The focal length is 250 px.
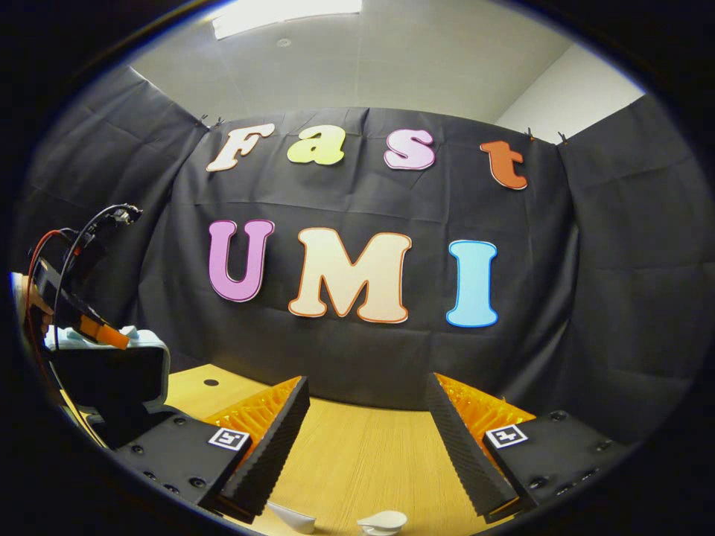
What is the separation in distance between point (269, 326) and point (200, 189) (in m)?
0.80

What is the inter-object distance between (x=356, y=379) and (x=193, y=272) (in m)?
0.77

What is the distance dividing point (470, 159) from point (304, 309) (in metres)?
0.92

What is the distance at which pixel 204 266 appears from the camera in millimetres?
800

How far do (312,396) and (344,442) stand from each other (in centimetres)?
26.1

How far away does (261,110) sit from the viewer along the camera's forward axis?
7.380 ft

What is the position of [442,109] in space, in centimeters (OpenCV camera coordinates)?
(92.9, -207.1, 203.7)

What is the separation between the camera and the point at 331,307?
0.73 metres

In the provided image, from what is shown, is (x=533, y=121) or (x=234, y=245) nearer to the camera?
(x=234, y=245)

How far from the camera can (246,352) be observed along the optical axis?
73.6 centimetres

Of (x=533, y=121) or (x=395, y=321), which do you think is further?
(x=533, y=121)

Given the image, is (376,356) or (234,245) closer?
(376,356)

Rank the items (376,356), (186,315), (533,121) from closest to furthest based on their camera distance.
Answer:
(376,356) < (186,315) < (533,121)

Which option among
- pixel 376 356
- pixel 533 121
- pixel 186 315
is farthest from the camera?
pixel 533 121

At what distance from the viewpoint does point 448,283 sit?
71.9 centimetres

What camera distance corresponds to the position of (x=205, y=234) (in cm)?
83.1

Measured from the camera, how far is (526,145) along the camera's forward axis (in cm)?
80.5

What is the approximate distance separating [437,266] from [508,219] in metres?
0.37

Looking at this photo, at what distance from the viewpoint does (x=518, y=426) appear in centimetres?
6.2

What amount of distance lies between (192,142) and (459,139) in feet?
4.83

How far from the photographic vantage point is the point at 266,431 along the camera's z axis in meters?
0.08

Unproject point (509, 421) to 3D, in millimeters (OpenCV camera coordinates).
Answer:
(73, 85, 75)

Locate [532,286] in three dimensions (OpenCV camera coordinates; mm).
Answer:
(622, 70, 682)
